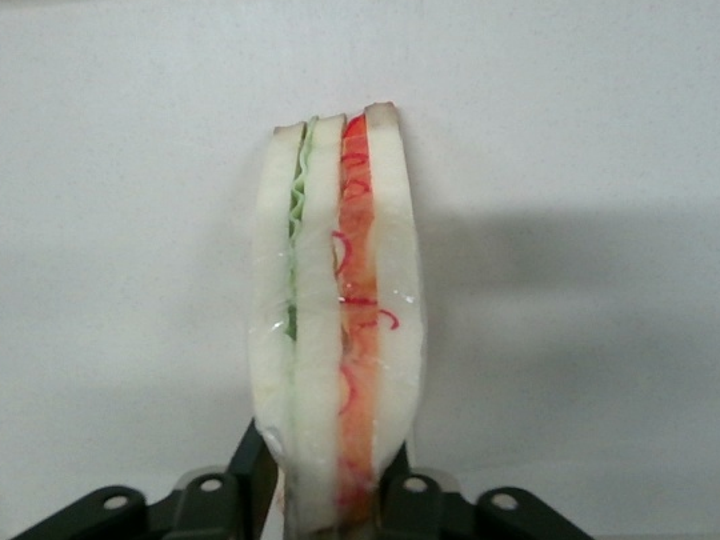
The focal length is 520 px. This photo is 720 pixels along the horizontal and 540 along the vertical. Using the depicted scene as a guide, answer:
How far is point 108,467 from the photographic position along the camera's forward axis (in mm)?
239

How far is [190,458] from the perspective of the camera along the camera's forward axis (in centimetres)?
23.5

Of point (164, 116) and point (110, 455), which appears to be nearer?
point (164, 116)

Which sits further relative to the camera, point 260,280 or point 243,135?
point 243,135

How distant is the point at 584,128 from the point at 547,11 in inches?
1.69

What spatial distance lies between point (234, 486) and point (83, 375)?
0.15 meters

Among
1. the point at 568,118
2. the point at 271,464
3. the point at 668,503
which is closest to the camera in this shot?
the point at 271,464

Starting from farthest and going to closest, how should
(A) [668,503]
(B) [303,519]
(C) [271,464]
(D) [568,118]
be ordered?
(A) [668,503] > (D) [568,118] > (C) [271,464] > (B) [303,519]

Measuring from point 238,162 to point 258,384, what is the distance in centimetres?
10.1

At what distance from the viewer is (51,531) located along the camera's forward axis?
10.0 centimetres

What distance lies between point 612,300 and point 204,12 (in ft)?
0.62

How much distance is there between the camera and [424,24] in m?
0.18

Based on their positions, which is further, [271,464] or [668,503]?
[668,503]

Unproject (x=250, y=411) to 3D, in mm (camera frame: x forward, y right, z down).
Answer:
(226, -48, 62)

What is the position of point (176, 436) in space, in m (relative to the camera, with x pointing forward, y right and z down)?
(0.232, -0.083, 0.075)

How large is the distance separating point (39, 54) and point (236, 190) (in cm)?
8.8

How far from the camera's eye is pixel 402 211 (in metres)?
0.15

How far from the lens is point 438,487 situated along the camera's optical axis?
116 millimetres

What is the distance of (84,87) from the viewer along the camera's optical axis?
19.8 centimetres

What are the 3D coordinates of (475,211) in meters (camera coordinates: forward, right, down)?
(0.198, 0.044, -0.022)

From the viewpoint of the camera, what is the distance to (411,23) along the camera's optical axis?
184 millimetres

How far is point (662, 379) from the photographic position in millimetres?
208
